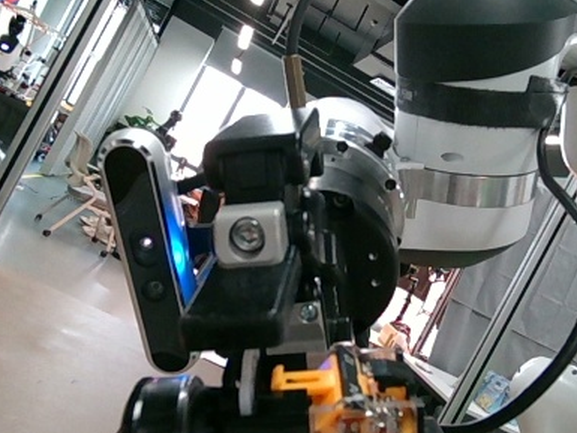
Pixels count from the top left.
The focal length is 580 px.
distance camera to the surface at 532,66:
30.1cm
the surface at 263,286 camera depth:
14.1cm
camera-to-surface at 294,328 distance:
17.4cm
measured depth of the surface at 167,400:
13.4cm
depth reading for the surface at 370,307:
23.0cm
more distant of the surface at 203,303 / the surface at 430,185:
the surface at 430,185
spatial distance the surface at 203,303 to the surface at 167,400:
2.3cm
